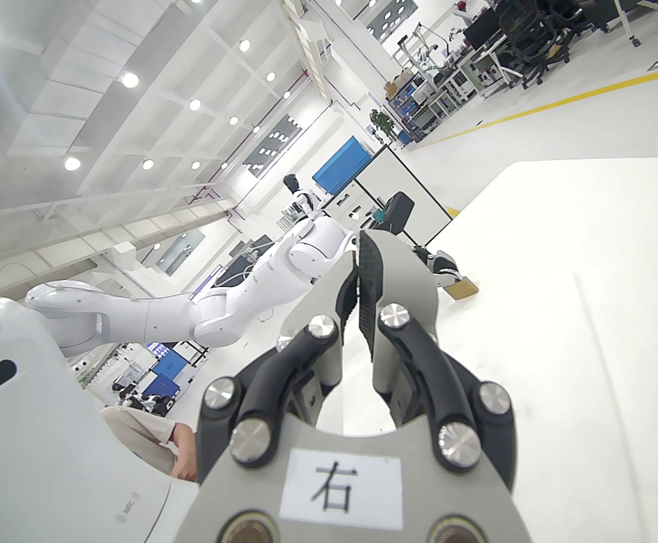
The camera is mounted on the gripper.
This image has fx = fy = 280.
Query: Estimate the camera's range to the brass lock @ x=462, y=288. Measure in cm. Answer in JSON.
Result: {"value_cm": 43}
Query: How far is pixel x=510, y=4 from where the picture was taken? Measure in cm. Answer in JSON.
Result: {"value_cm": 266}
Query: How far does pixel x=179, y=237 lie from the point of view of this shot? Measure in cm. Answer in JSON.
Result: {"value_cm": 553}
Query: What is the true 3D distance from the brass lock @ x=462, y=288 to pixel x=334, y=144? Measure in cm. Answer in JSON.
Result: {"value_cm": 564}
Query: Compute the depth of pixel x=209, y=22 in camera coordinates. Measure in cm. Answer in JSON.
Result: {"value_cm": 319}
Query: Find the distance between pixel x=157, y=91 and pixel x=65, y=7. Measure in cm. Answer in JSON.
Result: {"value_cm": 143}
